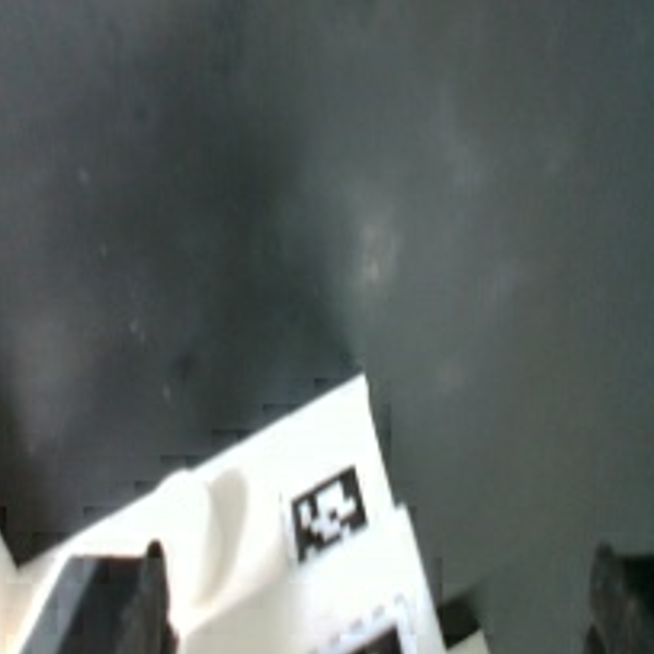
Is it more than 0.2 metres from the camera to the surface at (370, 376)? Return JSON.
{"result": false}
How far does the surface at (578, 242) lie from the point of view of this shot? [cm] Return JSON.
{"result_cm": 17.1}
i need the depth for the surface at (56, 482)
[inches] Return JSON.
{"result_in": 6.1}
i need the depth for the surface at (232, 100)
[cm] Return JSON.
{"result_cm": 13.1}
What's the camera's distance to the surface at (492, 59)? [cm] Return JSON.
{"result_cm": 14.3}
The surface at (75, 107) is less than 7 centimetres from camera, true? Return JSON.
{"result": false}
